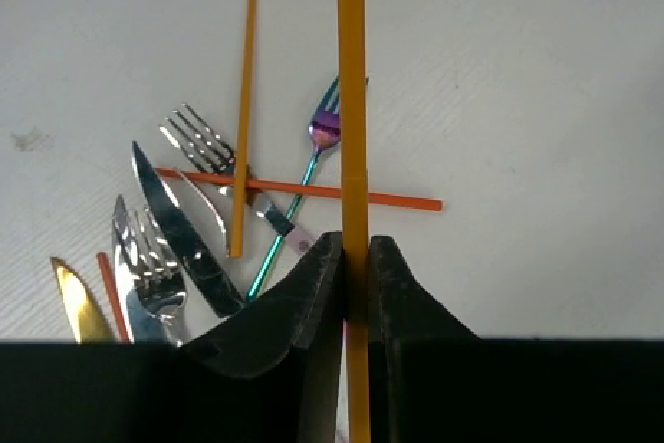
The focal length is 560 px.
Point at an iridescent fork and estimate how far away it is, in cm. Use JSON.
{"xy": [325, 120], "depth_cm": 35.3}
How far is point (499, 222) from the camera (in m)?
0.371
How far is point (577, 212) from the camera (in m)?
0.380
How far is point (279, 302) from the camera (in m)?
0.096
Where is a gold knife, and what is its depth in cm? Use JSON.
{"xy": [89, 325], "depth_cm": 32.2}
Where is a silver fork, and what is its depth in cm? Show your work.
Position in the image: (153, 263)
Edge pixels: (133, 285), (180, 271)
Apparent span = sqrt((180 - 133)^2 + (285 - 271)^2) = 49 px
True span ≈ 2.8 cm
Depth = focal length * true span / apparent span = 560 * 2.8 / 49 = 32.0 cm
